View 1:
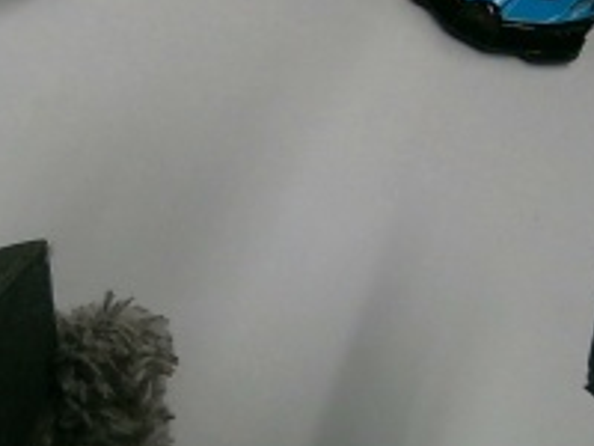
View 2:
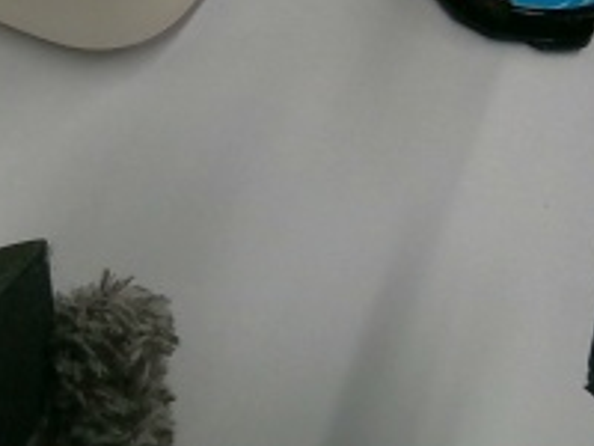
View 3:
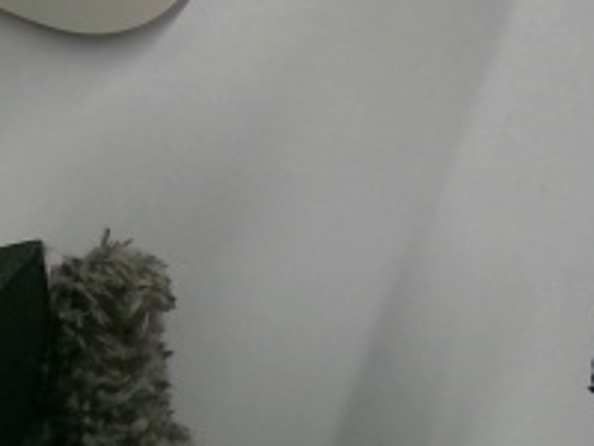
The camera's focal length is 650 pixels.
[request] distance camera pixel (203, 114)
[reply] Close to 19 cm.
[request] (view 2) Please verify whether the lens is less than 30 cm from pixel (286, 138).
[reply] Yes
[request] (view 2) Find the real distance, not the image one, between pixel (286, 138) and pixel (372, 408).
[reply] Estimated: 8 cm.
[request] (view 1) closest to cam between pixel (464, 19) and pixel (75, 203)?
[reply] I'd say pixel (75, 203).
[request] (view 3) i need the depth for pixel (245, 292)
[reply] I'd say 16 cm.
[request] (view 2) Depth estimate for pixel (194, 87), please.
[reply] It's roughly 19 cm from the lens.
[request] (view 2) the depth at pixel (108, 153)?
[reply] 18 cm.
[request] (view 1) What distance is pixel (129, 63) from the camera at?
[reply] 20 cm or so.
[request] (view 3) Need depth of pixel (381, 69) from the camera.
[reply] It's roughly 20 cm from the lens.
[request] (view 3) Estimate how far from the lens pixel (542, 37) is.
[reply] It's roughly 22 cm from the lens.
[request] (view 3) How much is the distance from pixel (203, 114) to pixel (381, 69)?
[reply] 6 cm or so.
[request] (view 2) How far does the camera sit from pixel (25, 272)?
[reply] Estimated at 8 cm.
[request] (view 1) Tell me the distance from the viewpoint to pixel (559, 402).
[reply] Close to 17 cm.
